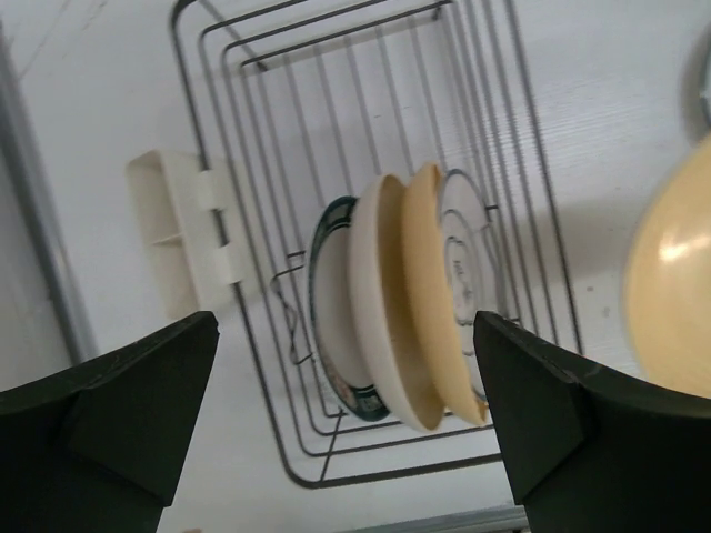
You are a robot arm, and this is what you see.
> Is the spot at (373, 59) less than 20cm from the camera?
no
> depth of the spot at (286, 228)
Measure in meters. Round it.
roughly 0.44m
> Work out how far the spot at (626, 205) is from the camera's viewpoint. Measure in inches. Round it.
roughly 16in
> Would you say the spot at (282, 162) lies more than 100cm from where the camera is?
no
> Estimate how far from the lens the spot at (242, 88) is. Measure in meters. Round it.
roughly 0.43m
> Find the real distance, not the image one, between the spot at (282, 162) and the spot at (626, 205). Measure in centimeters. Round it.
roughly 34cm
